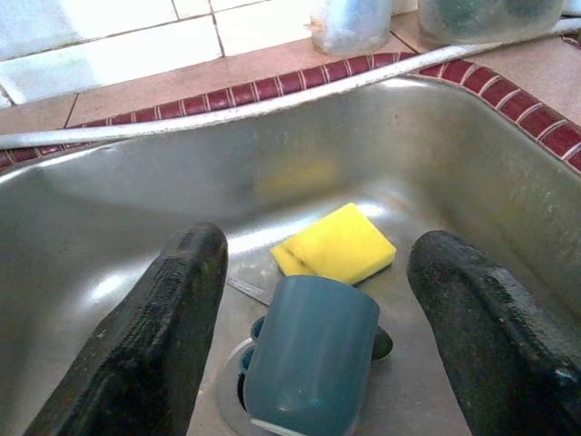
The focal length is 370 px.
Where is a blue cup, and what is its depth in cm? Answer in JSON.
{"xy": [307, 371], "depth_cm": 22.8}
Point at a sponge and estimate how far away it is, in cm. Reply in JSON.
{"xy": [343, 249], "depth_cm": 33.5}
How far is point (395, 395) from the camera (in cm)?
27.3
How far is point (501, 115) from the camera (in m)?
0.238
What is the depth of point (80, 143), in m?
0.277
